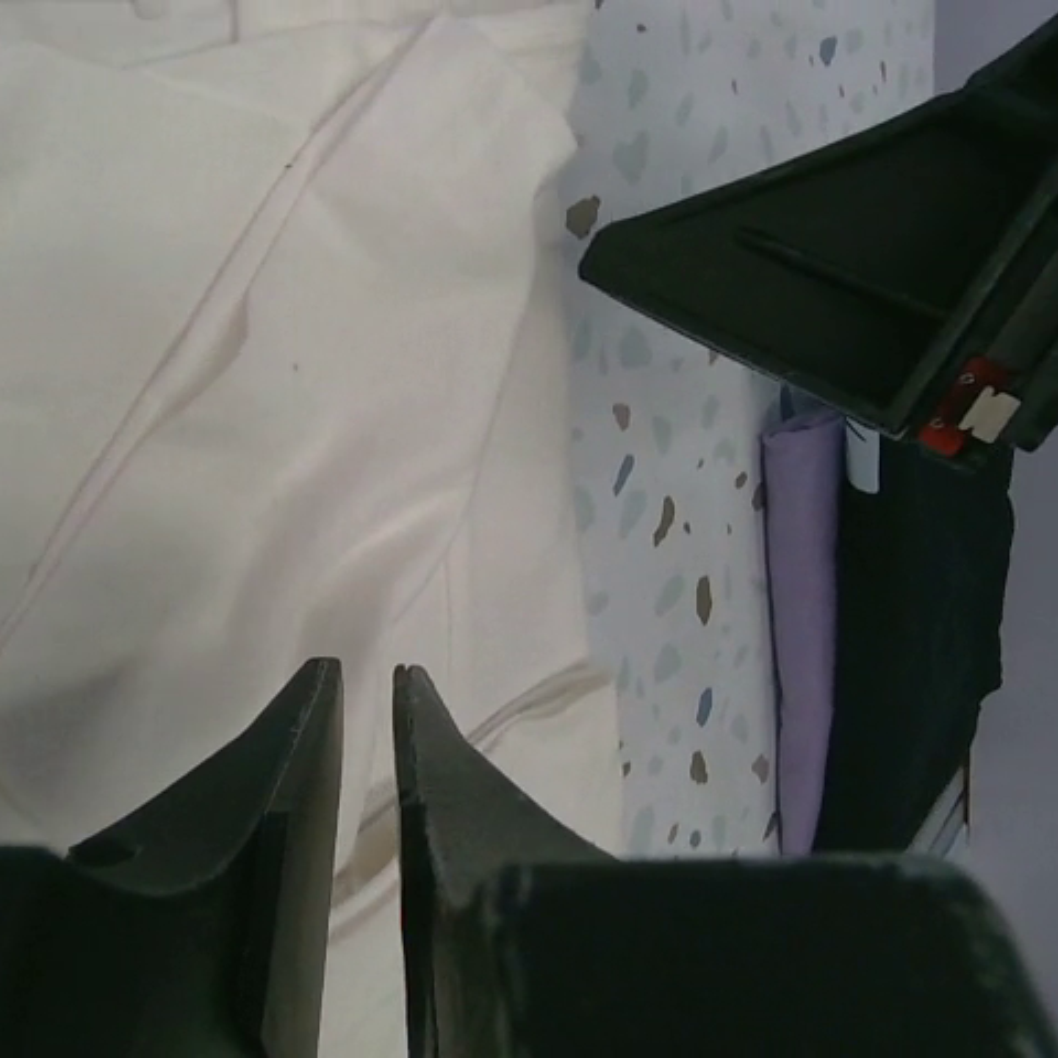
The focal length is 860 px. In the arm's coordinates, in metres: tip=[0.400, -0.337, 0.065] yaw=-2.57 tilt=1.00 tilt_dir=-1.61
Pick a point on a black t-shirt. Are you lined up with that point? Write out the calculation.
Black t-shirt: pixel (929, 640)
Going straight down, the gripper lands at: (212, 632)
Error right in the image ~ 0.314 m
Error up in the image ~ -0.037 m
Image right, in the arm's axes = (cos(yaw), sin(yaw)) = (cos(-2.57), sin(-2.57)) = (-0.841, -0.541)
Image up, in the arm's axes = (-sin(yaw), cos(yaw)) = (0.541, -0.841)
Move = error right * image right + error up * image up = 0.314 * (-0.841, -0.541) + (-0.037) * (0.541, -0.841) = (-0.284, -0.139) m
Target = tip + move = (0.400, -0.337) + (-0.284, -0.139) = (0.116, -0.476) m
Length of the move = sqrt((-0.284)**2 + (-0.139)**2) = 0.316 m
Lined up (within 0.02 m)? 0.316 >= 0.02, so no
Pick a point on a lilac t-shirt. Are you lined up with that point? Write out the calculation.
Lilac t-shirt: pixel (803, 618)
Going straight down, the gripper lands at: (212, 632)
Error right in the image ~ 0.279 m
Error up in the image ~ -0.028 m
Image right, in the arm's axes = (cos(yaw), sin(yaw)) = (cos(-2.57), sin(-2.57)) = (-0.841, -0.541)
Image up, in the arm's axes = (-sin(yaw), cos(yaw)) = (0.541, -0.841)
Move = error right * image right + error up * image up = 0.279 * (-0.841, -0.541) + (-0.028) * (0.541, -0.841) = (-0.250, -0.127) m
Target = tip + move = (0.400, -0.337) + (-0.250, -0.127) = (0.150, -0.464) m
Length of the move = sqrt((-0.250)**2 + (-0.127)**2) = 0.280 m
Lined up (within 0.02 m)? 0.280 >= 0.02, so no
